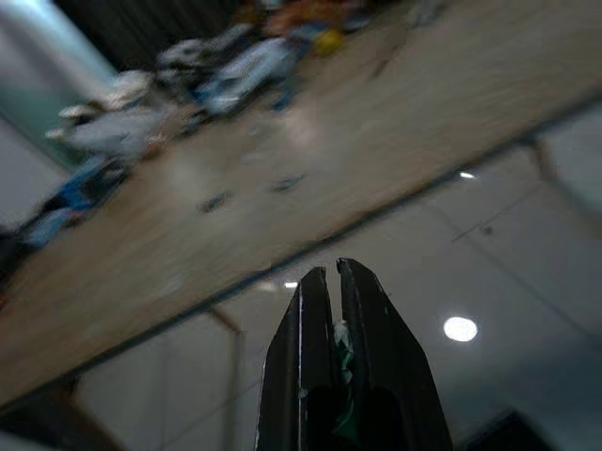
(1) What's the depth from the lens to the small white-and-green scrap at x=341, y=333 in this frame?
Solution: About 8.4 cm
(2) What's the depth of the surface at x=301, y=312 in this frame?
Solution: About 8.5 cm
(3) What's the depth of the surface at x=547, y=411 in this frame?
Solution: About 81.7 cm
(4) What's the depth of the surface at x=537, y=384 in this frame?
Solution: About 84.0 cm
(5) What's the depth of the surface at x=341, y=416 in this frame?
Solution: About 6.8 cm
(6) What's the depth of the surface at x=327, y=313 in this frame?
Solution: About 8.5 cm
